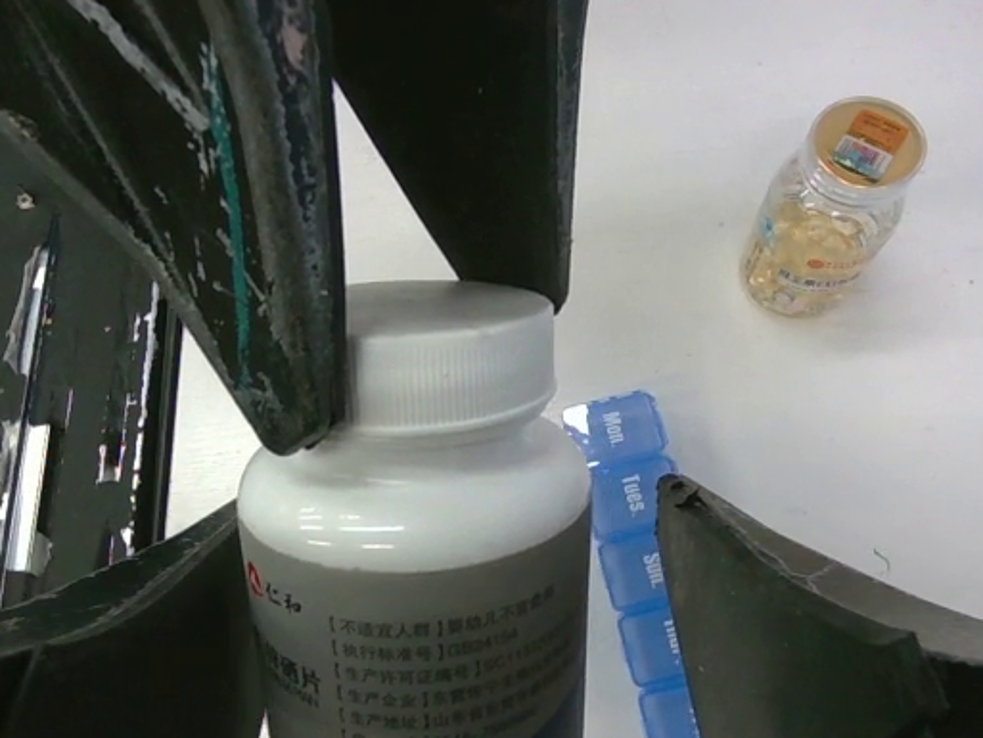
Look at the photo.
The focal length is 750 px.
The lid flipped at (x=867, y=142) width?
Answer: Roughly 3.7cm
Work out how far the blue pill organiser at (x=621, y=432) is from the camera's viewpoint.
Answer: Roughly 30.6cm
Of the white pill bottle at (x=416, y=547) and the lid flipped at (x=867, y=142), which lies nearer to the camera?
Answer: The white pill bottle
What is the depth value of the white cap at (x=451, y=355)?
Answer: Roughly 8.3cm
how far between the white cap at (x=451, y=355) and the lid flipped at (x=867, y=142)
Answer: Roughly 23.8cm
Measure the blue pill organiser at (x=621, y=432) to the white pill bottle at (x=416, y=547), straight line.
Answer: Roughly 23.1cm
